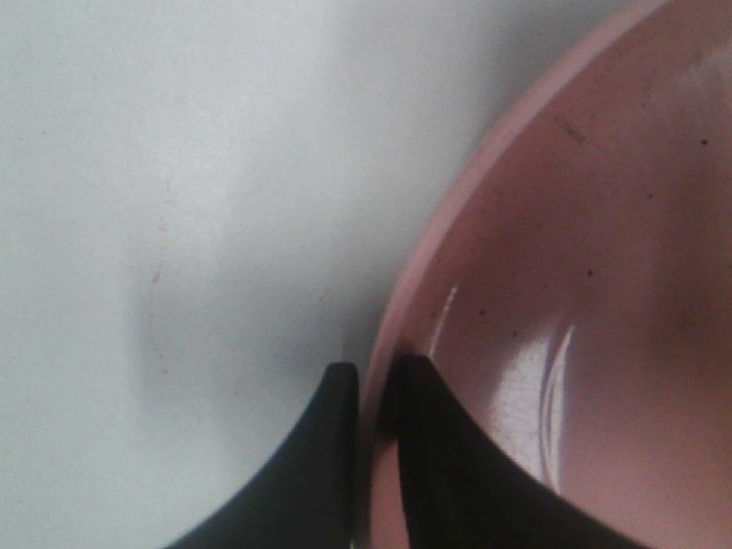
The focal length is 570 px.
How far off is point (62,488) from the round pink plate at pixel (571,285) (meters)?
Straight-line distance, the round pink plate at pixel (571,285) to point (62,488): 0.120 meters.
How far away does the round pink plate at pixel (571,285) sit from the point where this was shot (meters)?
In camera coordinates, the round pink plate at pixel (571,285) has a depth of 0.119 meters.
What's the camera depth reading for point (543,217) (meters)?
Point (543,217) sits 0.116 meters from the camera.
